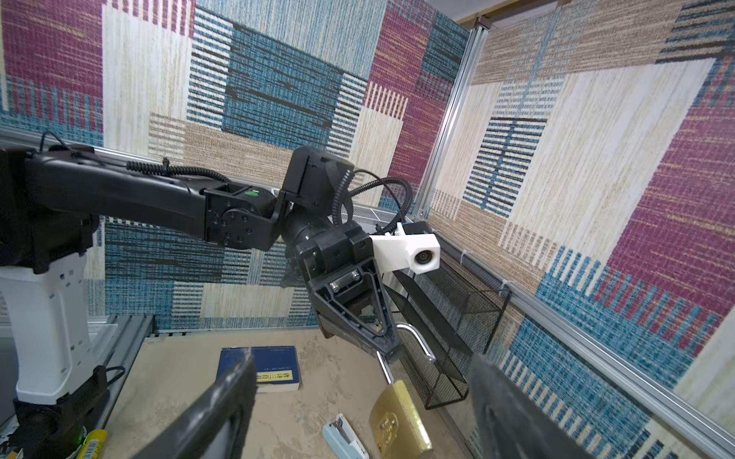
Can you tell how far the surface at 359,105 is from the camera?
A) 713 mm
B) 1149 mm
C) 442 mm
A) 713 mm
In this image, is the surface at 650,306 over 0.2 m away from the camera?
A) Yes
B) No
A) Yes
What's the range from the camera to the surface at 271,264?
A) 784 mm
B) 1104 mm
A) 784 mm
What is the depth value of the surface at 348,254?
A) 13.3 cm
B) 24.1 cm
B) 24.1 cm
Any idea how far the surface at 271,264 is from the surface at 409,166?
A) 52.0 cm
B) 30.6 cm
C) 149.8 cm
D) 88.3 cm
A) 52.0 cm
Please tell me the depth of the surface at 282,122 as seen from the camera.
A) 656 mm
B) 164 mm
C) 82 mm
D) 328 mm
A) 656 mm
